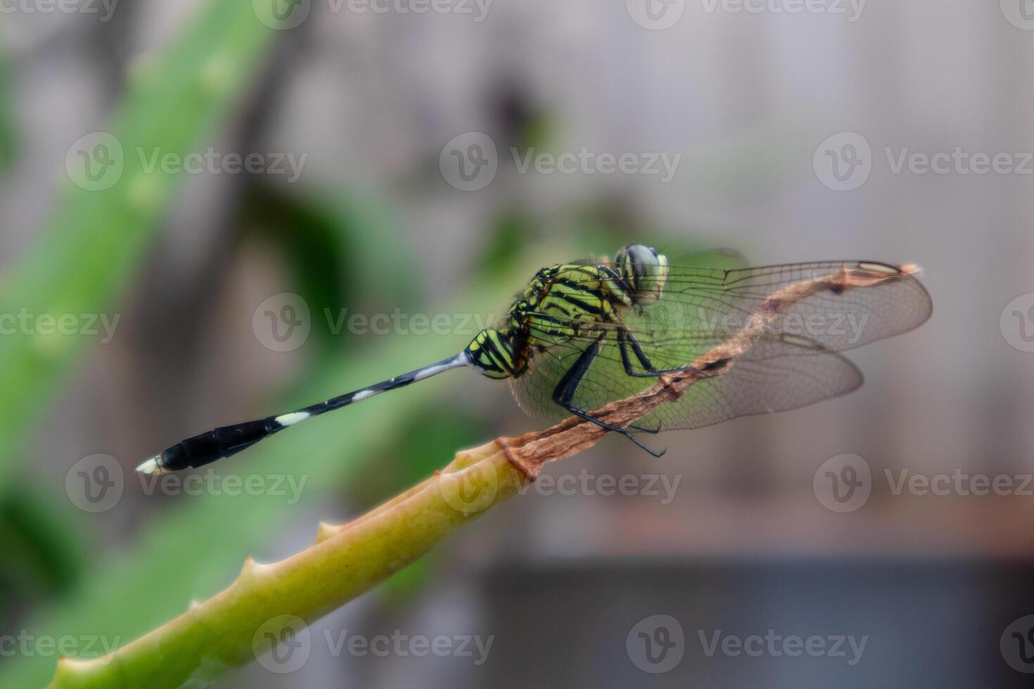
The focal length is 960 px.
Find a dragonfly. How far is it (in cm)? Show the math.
Position in the image: (646, 343)
Endpoints: (138, 467), (926, 299)
Apparent span = √((926 - 138)² + (467 - 299)²) = 806 px
Actual span ≈ 6.9 cm
Depth = focal length × actual span / apparent span = 960 × 6.9 / 806 = 8.2 cm
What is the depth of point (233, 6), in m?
0.083
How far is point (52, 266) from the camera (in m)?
0.079
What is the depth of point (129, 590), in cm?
8.0
